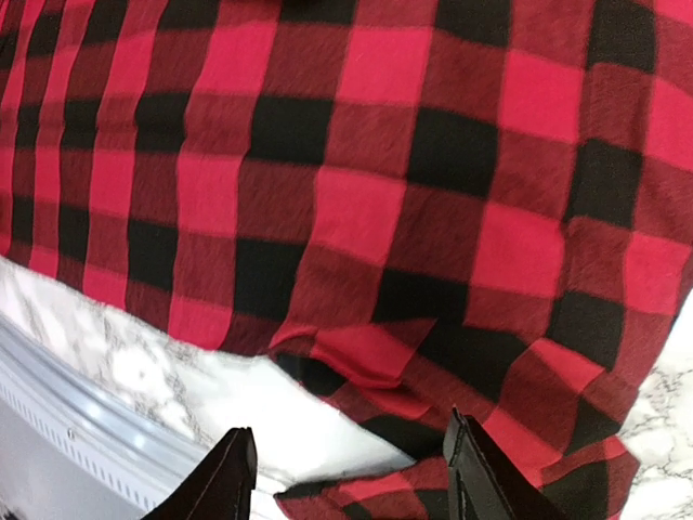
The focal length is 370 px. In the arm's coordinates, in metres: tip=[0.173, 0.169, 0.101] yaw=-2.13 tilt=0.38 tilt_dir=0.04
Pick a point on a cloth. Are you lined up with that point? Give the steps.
Cloth: pixel (419, 200)
Spot straight below the gripper: (375, 349)
Offset right in the image ≈ 0.018 m
Offset up in the image ≈ 0.066 m
Image right, in the arm's axes = (cos(yaw), sin(yaw)) = (cos(-2.13), sin(-2.13)) = (-0.531, -0.848)
Image up, in the arm's axes = (-sin(yaw), cos(yaw)) = (0.848, -0.531)
Move = offset right * image right + offset up * image up = 0.018 * (-0.531, -0.848) + 0.066 * (0.848, -0.531) = (0.046, -0.050) m
Target = tip + move = (0.173, 0.169) + (0.046, -0.050) = (0.219, 0.119) m
Length of the move = sqrt(0.046^2 + (-0.050)^2) = 0.068 m
Lined up (within 0.02 m)? 0.068 >= 0.02, so no
